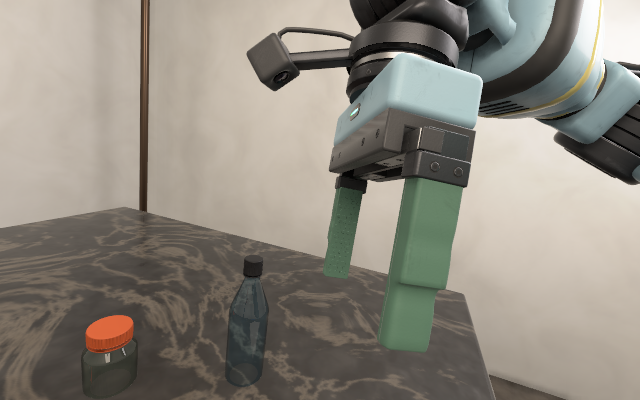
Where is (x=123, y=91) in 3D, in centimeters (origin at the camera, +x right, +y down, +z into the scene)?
(-129.7, -71.6, 193.6)

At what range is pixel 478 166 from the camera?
1.48 metres

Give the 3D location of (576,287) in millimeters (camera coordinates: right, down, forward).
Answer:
(1235, 421, 1412)

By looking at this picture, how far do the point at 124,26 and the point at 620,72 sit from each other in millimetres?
2417

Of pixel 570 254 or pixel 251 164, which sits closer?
pixel 570 254

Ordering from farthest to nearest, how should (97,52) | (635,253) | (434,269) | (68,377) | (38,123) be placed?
1. (97,52)
2. (38,123)
3. (635,253)
4. (68,377)
5. (434,269)

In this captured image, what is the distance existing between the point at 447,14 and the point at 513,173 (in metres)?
1.53

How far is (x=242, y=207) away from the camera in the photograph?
1972 mm

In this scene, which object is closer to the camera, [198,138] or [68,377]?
[68,377]

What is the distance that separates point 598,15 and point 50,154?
220.4 centimetres

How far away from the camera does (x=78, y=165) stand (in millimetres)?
1763

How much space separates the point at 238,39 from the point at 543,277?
7.028ft

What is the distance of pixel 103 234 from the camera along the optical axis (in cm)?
94.7

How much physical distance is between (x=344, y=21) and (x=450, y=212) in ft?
5.76

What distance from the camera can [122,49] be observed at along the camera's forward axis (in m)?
1.88

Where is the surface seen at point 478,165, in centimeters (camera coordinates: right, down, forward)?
(79.7, -17.3, 147.4)

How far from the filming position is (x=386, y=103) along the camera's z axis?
0.14 m

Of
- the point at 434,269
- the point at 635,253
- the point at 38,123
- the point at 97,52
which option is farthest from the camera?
the point at 97,52

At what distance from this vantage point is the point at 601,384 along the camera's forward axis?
143.6 centimetres

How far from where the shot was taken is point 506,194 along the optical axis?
4.764ft

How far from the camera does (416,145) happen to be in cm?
12.3

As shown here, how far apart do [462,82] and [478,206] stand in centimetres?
155.3

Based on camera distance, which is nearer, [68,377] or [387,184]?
[68,377]
